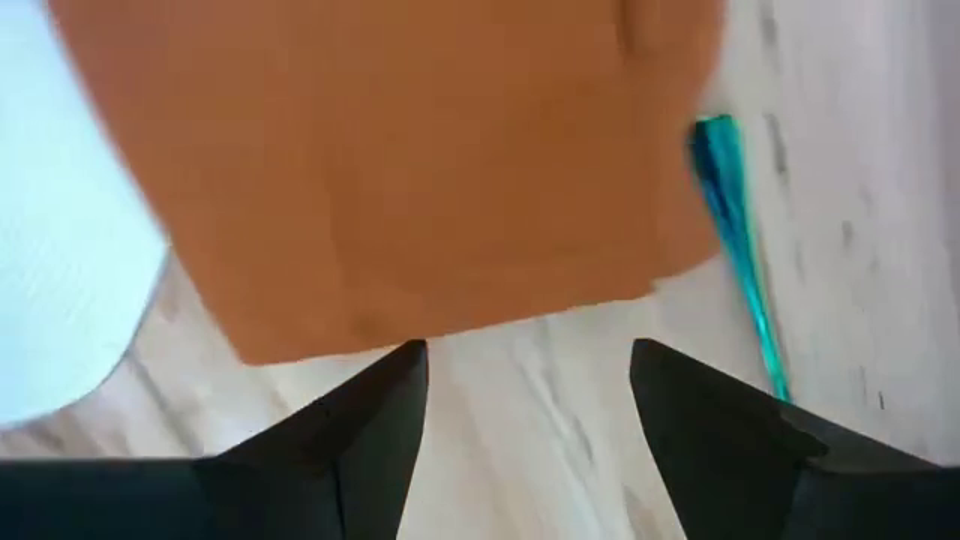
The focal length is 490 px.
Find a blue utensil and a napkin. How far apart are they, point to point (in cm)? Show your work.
Blue utensil: pixel (738, 239), depth ≈ 17.6 cm
Napkin: pixel (420, 165), depth ≈ 18.3 cm
Gap in the image plane ≈ 12.0 cm
Depth gap = 18.3 − 17.6 = 0.7 cm
Total distance = √(gap in the image plane² + depth gap²) = √(12.0² + 0.7²) = 12.0 cm
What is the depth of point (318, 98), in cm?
18.2
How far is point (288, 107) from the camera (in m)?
0.18
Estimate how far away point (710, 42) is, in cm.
15.9
